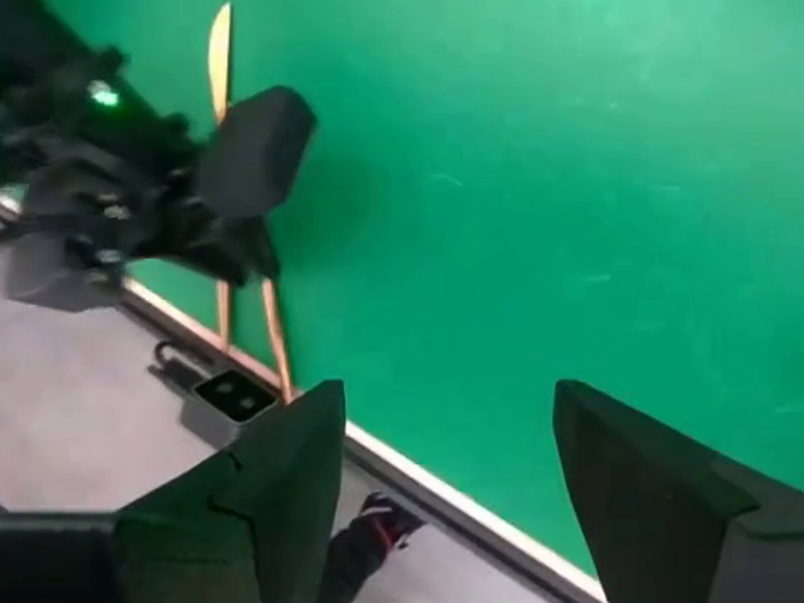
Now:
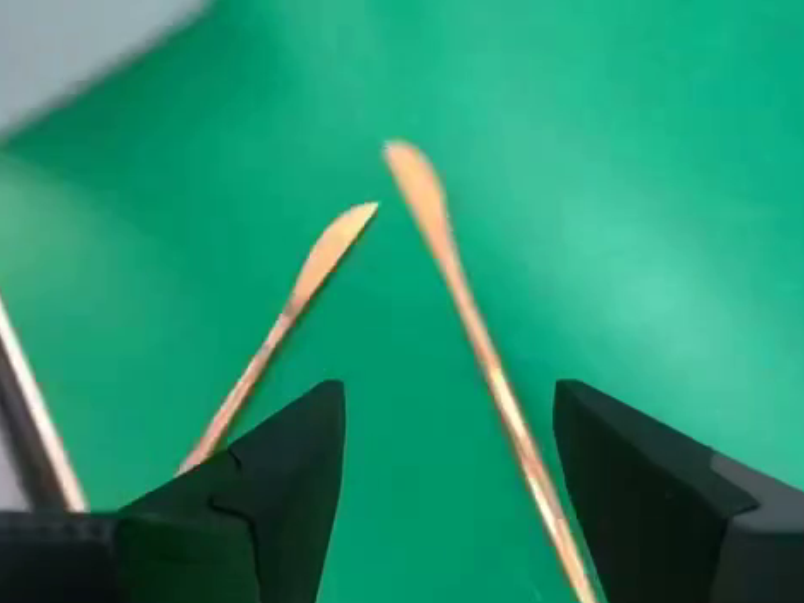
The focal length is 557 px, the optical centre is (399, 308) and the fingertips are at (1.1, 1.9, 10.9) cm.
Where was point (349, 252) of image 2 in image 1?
[232, 56]
